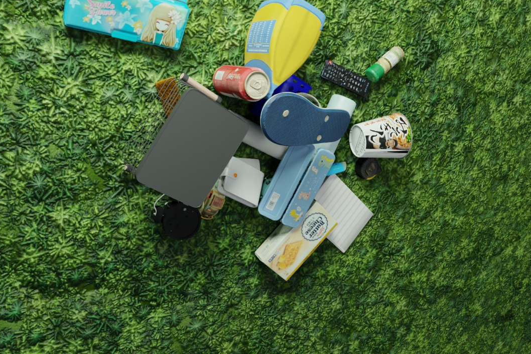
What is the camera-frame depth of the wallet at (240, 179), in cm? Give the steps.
Opposite edges: (256, 159), (247, 206)
Actual size across the view: about 11.3 cm
Size in the image = sqrt((256 - 247)^2 + (206 - 159)^2) = 48 px
Focal length: about 460 px
Distance = focal length * actual size / size in the image = 460 * 11.3 / 48 = 108.3 cm
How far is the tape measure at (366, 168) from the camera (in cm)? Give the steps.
Opposite edges: (354, 169), (381, 169)
Actual size across the view: about 7.4 cm
Size in the image = 381 - 354 = 27 px
Distance = focal length * actual size / size in the image = 460 * 7.4 / 27 = 126.1 cm
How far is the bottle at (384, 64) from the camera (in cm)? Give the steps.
Opposite edges: (367, 78), (401, 48)
Actual size across the view: about 11.8 cm
Size in the image = sqrt((401 - 367)^2 + (78 - 48)^2) = 45 px
Distance = focal length * actual size / size in the image = 460 * 11.8 / 45 = 120.6 cm
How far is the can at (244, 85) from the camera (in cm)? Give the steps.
Opposite edges: (212, 76), (269, 88)
Actual size across the view: about 12.2 cm
Size in the image = sqrt((269 - 212)^2 + (88 - 76)^2) = 58 px
Distance = focal length * actual size / size in the image = 460 * 12.2 / 58 = 96.8 cm
